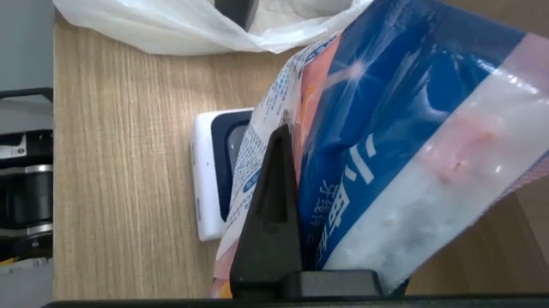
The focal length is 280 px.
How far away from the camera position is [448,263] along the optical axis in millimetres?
287

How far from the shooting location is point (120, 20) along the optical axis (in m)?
0.248

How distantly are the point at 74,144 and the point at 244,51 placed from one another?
172 mm

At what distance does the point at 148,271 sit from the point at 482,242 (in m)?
0.338

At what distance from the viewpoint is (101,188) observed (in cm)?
20.8

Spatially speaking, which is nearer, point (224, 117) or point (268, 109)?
point (268, 109)

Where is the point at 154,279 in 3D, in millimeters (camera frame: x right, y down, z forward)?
(-87, 92, 201)

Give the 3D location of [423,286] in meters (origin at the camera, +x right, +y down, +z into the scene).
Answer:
(0.144, 0.130, 0.269)

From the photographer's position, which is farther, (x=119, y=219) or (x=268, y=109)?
(x=119, y=219)

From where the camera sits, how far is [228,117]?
0.748ft

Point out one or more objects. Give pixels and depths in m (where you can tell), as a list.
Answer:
- white shopping bag [163, 31]: 0.255 m
- white scanner [206, 185]
- wooden counter [120, 188]

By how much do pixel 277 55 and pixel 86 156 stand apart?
20.1 cm

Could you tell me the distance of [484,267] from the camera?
29.9 cm

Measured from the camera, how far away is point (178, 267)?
0.683 feet

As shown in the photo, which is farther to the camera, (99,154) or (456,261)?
(456,261)

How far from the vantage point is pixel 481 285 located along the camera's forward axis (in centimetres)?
29.1

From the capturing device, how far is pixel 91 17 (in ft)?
0.799

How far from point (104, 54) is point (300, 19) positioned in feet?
0.625
